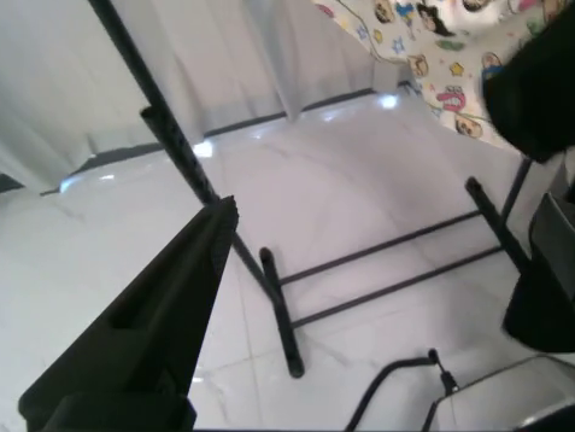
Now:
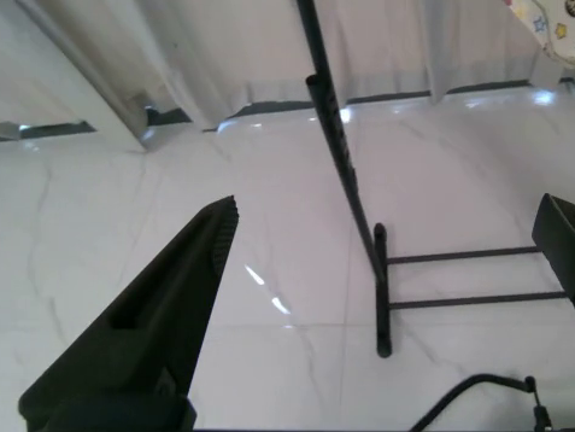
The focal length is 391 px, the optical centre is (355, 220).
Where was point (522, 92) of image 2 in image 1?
[369, 99]
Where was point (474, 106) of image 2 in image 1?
[331, 119]
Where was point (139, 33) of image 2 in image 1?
out of view
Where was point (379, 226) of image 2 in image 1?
[264, 251]
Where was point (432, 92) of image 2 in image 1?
[287, 112]
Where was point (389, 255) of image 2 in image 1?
[281, 276]
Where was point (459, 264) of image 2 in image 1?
[349, 267]
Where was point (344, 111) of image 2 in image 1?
[202, 144]
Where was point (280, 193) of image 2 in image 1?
[150, 242]
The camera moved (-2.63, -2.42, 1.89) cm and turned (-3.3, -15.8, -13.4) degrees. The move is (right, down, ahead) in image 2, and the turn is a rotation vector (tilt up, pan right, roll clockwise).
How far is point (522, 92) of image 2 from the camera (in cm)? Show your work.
In image 1: (369, 99)
Lens distortion: small
With the camera's turn undone = (369, 99) rotated by (3.3, 15.8, 13.4) degrees = (515, 86)
Disparity in x = 515 - 522 = -7 px, too small to triangulate
Estimated depth ~ 142.5 cm
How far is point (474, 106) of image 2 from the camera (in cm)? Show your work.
In image 1: (331, 119)
Lens distortion: small
With the camera's turn undone = (331, 119) rotated by (3.3, 15.8, 13.4) degrees = (468, 101)
Disparity in x = 468 - 474 = -6 px, too small to triangulate
Estimated depth ~ 144.1 cm
